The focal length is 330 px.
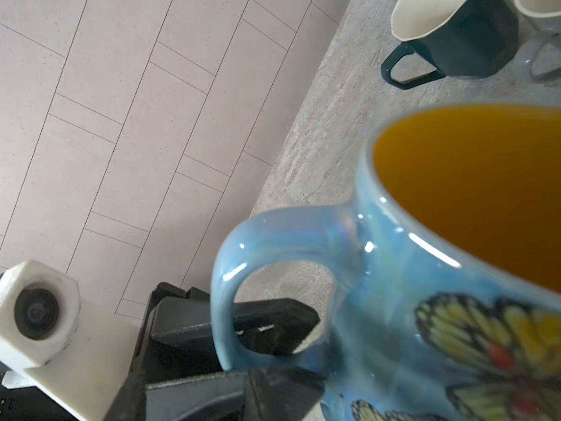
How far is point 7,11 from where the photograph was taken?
0.433 meters

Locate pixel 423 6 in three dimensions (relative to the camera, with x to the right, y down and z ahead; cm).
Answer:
(15.1, -21.4, 41.9)

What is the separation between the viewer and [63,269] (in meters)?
0.596

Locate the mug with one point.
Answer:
(494,344)

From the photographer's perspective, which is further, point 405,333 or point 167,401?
point 167,401

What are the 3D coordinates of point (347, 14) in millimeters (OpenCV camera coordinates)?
(117, -345, 669)

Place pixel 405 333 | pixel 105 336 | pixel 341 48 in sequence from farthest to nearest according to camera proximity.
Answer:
pixel 341 48, pixel 105 336, pixel 405 333

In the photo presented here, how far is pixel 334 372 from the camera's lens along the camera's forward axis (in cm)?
11.9

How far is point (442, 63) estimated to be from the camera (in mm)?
414

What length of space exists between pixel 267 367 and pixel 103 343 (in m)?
0.084

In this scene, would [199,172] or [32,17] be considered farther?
[199,172]

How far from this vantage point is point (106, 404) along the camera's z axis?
0.439ft

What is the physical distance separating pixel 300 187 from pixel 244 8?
345 millimetres

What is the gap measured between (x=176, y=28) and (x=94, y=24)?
148mm

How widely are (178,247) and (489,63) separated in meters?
0.581

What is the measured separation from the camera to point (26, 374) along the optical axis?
0.366 ft

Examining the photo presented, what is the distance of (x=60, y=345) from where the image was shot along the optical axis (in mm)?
122

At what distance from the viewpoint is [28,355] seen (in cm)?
10.8
